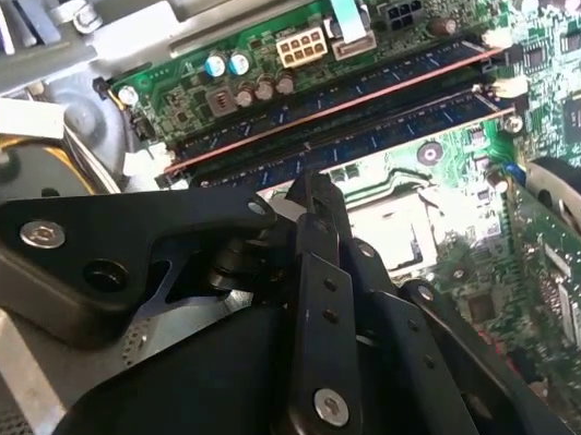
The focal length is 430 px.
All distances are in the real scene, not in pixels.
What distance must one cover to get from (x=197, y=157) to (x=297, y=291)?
104 mm

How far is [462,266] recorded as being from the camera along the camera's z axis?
0.769ft

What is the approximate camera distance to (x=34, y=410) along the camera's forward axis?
6.2 cm

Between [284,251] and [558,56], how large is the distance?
155mm

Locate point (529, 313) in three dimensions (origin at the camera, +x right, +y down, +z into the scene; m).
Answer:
(0.138, 0.056, 0.245)

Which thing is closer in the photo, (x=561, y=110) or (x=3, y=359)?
(x=3, y=359)

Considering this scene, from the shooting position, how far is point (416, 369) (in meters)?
0.077

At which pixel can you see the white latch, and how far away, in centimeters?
(511, 85), 16.7 centimeters

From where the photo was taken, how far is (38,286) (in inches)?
2.50

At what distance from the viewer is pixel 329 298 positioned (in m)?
0.086

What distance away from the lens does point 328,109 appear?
16.1 cm

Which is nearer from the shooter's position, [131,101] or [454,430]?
[454,430]

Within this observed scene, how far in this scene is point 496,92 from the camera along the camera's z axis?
17.2 cm

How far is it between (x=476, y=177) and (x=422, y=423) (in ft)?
0.541

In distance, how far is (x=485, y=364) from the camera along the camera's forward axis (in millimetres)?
94

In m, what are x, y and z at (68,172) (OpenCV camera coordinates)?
(-0.113, -0.023, 0.221)

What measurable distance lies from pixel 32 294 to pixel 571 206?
6.61 inches

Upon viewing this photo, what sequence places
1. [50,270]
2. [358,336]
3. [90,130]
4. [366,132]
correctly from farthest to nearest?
1. [90,130]
2. [366,132]
3. [358,336]
4. [50,270]
